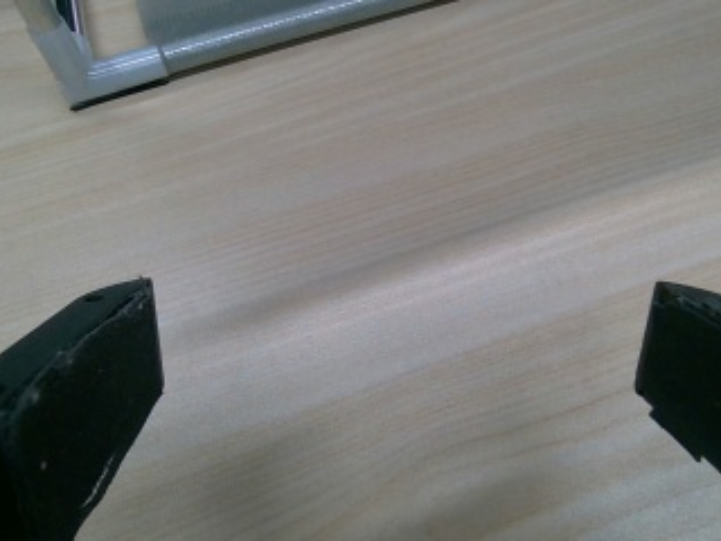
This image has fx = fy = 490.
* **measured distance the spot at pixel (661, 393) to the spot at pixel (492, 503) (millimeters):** 46
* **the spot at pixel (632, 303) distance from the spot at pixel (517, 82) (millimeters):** 88
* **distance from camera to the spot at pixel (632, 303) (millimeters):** 134
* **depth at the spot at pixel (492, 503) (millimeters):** 111
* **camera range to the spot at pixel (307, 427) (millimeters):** 119
